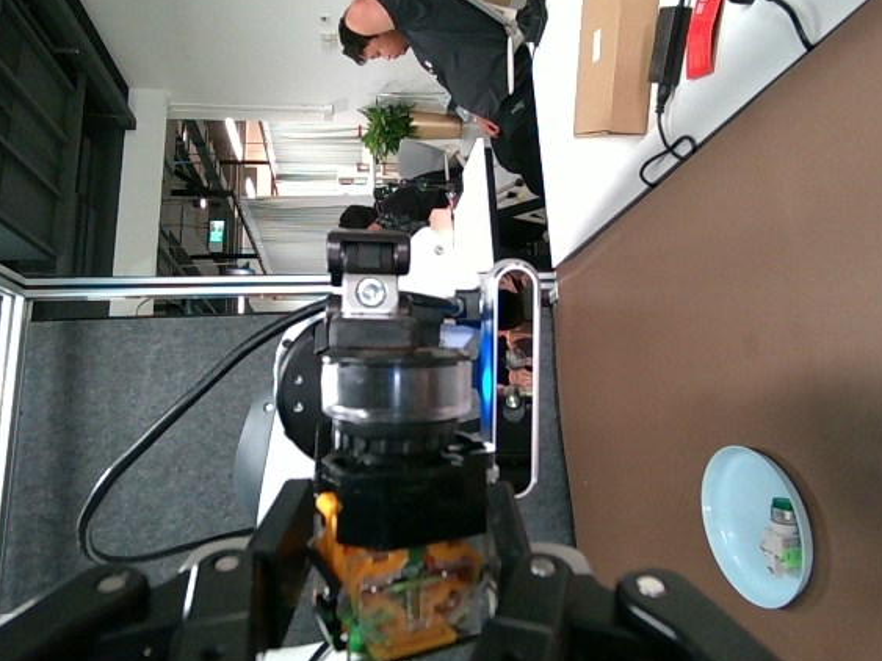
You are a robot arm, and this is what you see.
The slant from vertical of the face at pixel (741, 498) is 88°.
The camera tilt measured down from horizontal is 10°.
